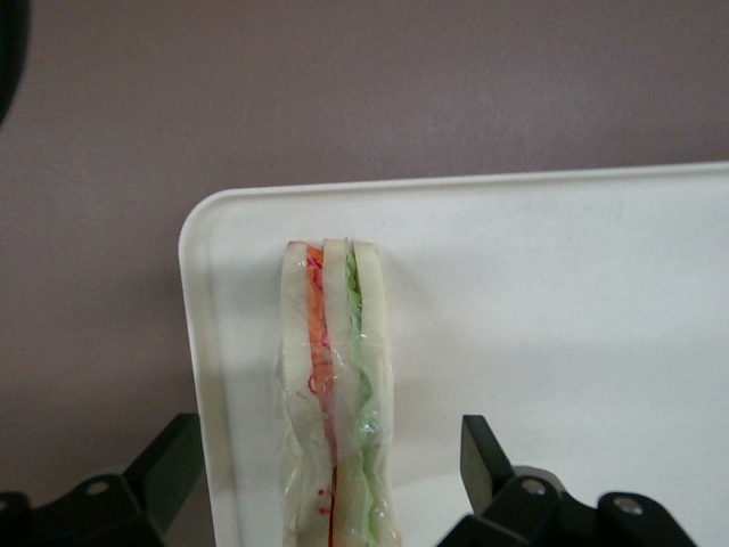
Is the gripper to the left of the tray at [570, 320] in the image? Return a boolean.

True

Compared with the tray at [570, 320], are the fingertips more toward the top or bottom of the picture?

Bottom

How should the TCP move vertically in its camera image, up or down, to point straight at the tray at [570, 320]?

Up

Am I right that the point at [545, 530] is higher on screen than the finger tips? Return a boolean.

False

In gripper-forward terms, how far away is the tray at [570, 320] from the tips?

7.7 centimetres

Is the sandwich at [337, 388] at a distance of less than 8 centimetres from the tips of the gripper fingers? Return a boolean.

True

